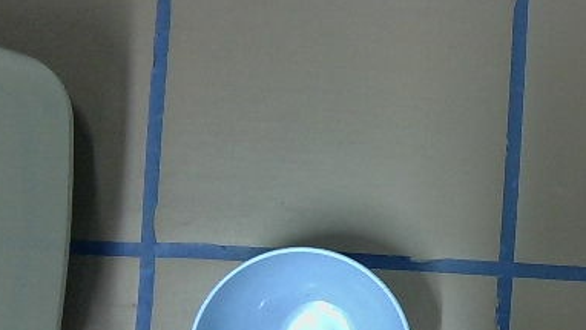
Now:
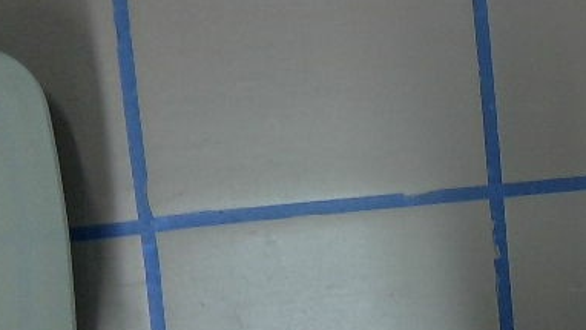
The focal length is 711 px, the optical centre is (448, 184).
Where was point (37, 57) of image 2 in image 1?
[74, 68]
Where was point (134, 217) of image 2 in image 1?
[137, 239]
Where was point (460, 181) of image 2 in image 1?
[470, 254]
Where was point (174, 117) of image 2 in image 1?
[194, 145]
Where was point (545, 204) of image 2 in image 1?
[553, 291]
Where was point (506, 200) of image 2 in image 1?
[515, 280]
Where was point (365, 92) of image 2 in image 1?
[387, 149]
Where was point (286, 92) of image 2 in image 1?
[308, 138]
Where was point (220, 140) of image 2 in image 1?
[235, 175]
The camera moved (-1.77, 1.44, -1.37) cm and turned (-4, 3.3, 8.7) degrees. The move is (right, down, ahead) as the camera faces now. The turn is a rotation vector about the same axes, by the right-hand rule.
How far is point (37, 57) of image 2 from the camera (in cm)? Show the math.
In image 1: (74, 68)
Lens distortion: small
With the camera's turn undone = (74, 68) rotated by (4, -3.3, -8.7) degrees = (-2, 76)
Disparity in x = -2 - 37 = -39 px
Pixels from centre = -2 - 448 = -450 px
Depth = (focal length * move right - pixels from centre * move ahead) / disparity = (711 * (-1.77) - (-450) * (-1.37)) / (-39) = (-1258.47 - 616.5) / (-39) = -1874.97 / (-39) = 48.1 cm
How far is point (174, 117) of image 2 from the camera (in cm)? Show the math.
In image 1: (194, 145)
Lens distortion: small
With the camera's turn undone = (194, 145) rotated by (4, -3.3, -8.7) degrees = (139, 137)
Disparity in x = 139 - 174 = -35 px
Pixels from centre = 139 - 448 = -309 px
Depth = (focal length * move right - pixels from centre * move ahead) / disparity = (711 * (-1.77) - (-309) * (-1.37)) / (-35) = (-1258.47 - 423.33) / (-35) = -1681.8 / (-35) = 48.1 cm
